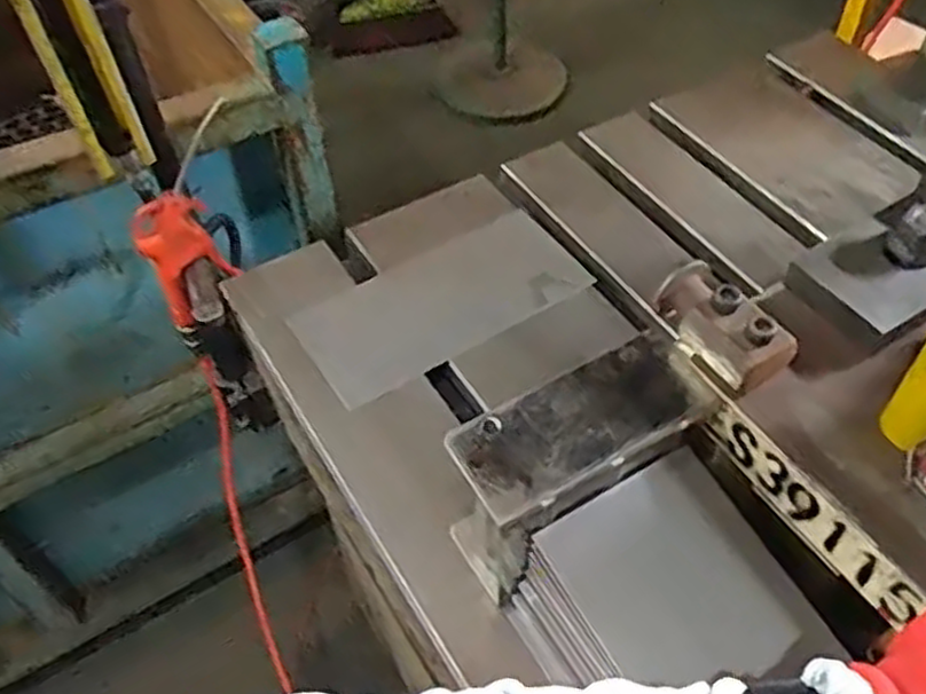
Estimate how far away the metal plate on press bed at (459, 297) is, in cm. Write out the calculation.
Endpoints: (317, 367), (561, 246)
Real span ≈ 24.6 cm
Span in the image = √((561 − 317)² + (367 − 246)²) = 272 px
Focal length ≈ 830 px
Depth = focal length × real span ÷ span in the image = 830 × 24.6 ÷ 272 = 75.1 cm
